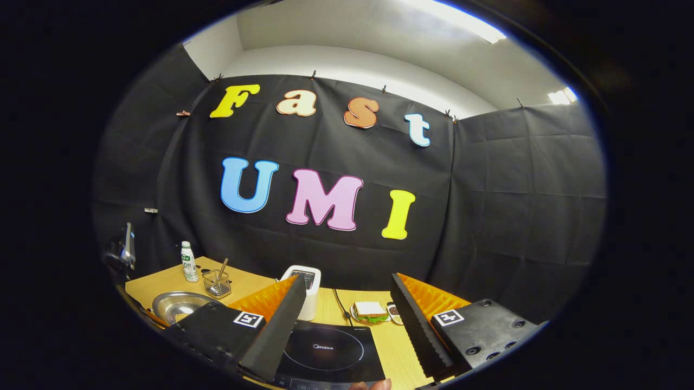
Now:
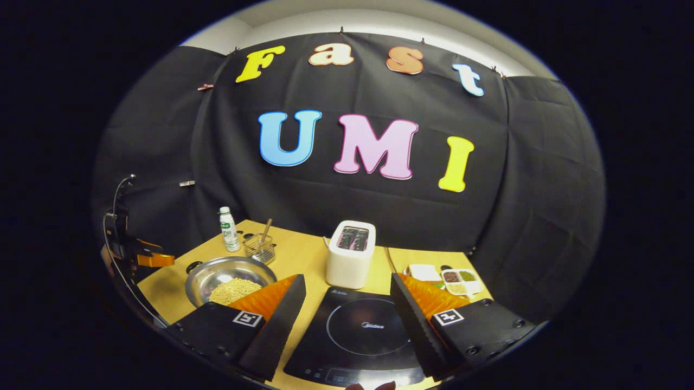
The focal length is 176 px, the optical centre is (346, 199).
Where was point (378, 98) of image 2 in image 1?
[331, 153]
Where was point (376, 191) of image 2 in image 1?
[323, 241]
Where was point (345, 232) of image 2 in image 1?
[293, 275]
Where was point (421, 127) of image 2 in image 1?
[365, 182]
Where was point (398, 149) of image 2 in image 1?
[344, 204]
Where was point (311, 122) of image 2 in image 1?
[269, 173]
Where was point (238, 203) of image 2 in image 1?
[197, 241]
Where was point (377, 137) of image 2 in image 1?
[326, 192]
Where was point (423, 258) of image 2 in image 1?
[369, 296]
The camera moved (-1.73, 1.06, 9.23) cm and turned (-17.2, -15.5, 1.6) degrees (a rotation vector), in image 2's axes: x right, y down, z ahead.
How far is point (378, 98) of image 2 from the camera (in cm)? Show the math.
In image 1: (331, 153)
Lens distortion: too large to triangulate
Estimated depth ≈ 70.2 cm
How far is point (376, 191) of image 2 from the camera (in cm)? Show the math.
In image 1: (323, 241)
Lens distortion: small
Without the rotation = (323, 241) rotated by (17.2, 15.5, -1.6) degrees = (372, 187)
Parallax in x = 372 − 376 = -4 px, too small to triangulate
Estimated depth ≈ 83.8 cm
